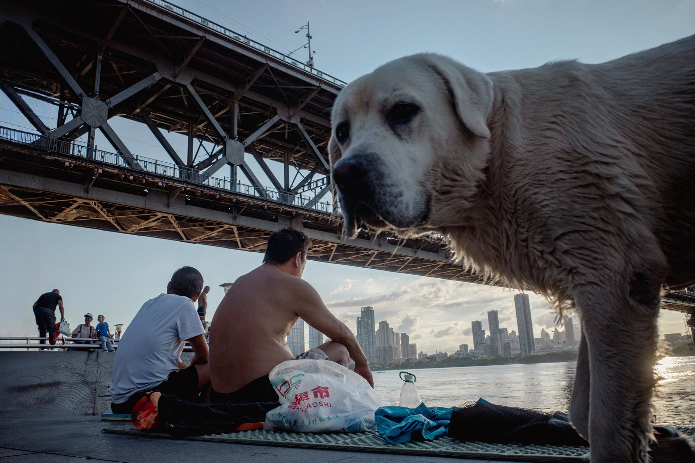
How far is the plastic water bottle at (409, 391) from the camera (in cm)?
416.6
